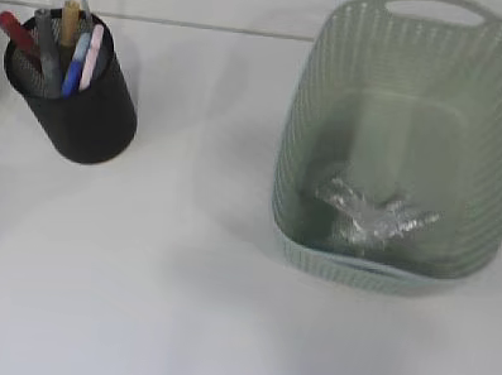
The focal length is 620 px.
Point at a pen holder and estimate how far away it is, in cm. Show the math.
Location: (91, 124)
Endpoints: (32, 110), (124, 80)
Span in pixels = √((124 − 32)² + (110 − 80)²) = 97 px
True span ≈ 7.3 cm
Depth = focal length × true span ÷ span in pixels = 620 × 7.3 ÷ 97 = 46.7 cm
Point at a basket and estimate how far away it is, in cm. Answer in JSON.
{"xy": [417, 102], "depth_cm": 51.5}
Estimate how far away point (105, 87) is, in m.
0.458
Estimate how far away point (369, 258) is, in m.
0.461
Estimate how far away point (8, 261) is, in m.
0.528
